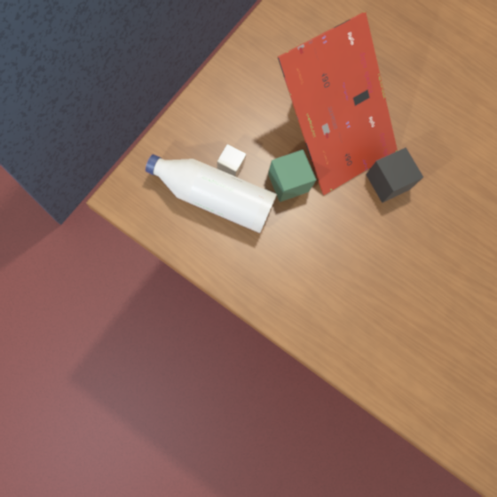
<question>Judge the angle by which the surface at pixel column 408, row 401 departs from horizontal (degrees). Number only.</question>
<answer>0</answer>
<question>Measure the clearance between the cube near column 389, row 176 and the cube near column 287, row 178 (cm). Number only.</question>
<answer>10.0</answer>
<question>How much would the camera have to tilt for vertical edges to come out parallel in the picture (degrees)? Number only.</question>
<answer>76</answer>
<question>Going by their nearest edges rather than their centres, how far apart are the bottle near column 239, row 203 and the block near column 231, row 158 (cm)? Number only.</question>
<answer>1.1</answer>
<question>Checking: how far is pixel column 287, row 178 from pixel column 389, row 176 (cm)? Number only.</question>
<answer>15.6</answer>
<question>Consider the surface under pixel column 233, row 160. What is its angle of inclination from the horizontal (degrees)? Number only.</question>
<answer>0</answer>
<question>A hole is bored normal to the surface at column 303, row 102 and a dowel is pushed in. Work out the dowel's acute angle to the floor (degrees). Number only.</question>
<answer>49</answer>
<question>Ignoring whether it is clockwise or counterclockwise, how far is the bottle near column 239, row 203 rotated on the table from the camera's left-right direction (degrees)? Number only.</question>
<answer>23</answer>
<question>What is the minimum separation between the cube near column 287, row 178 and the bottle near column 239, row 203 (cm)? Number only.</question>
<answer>0.9</answer>
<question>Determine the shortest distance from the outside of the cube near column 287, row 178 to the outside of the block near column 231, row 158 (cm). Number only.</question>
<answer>4.1</answer>
